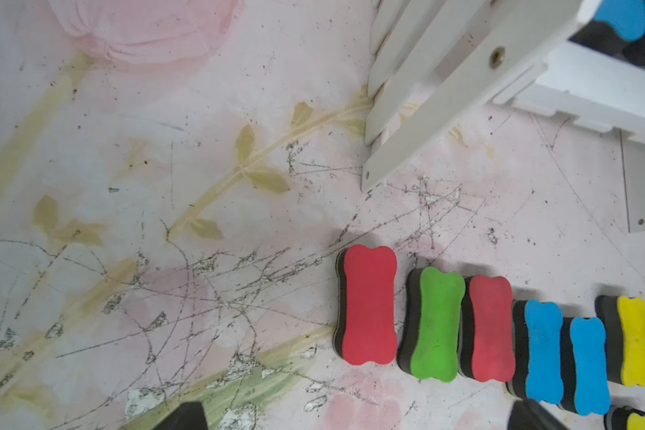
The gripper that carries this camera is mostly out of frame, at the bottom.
distance, fingertips to the red eraser: 114 millimeters.
